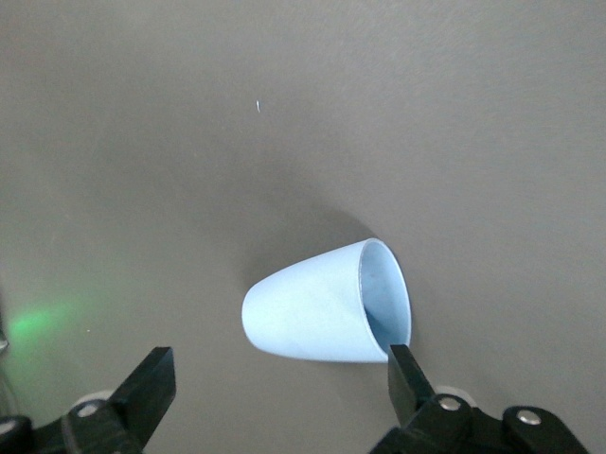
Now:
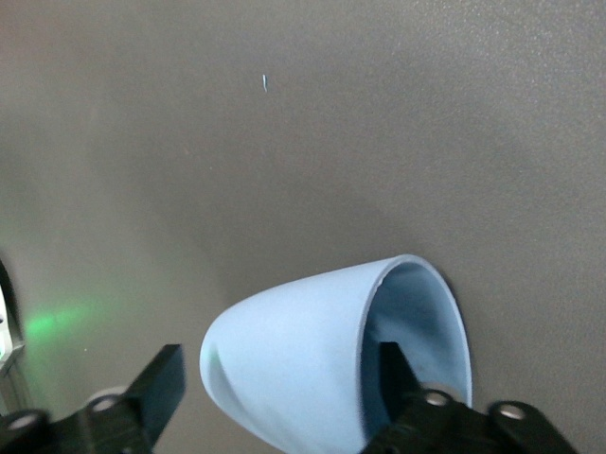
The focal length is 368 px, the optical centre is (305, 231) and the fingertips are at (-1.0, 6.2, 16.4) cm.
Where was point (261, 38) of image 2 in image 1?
[255, 76]
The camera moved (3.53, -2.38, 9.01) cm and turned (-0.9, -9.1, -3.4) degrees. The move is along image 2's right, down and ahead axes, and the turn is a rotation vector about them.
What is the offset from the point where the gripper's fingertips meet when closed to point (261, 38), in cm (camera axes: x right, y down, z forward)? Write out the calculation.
In image 1: (255, 76)
Lens distortion: small
Corrected for the turn = (255, 76) rotated by (0.9, 9.1, 3.4) degrees = (323, 69)
Parallax in x = 323 - 261 = 62 px
Pixels from centre = 323 - 305 = 18 px
Depth = (focal length * move right - pixels from centre * move ahead) / parallax = (368 * 3.53 - 18 * 9.01) / 62 = (1299.04 - 162.18) / 62 = 1136.86 / 62 = 18.3 cm
Right of the camera = (x - centre x) * depth / focal length = (261 - 305) * 18.3 / 368 = -2.2 cm
Down from the camera = (y - centre y) * depth / focal length = (38 - 231) * 18.3 / 368 = -9.6 cm
From the fingertips = (right, down, depth) - fingertips = (-2.2, -9.6, 18.3) - (-1.0, 6.2, 16.4) = (-1.2, -15.8, 1.9) cm
Between the fingers? no
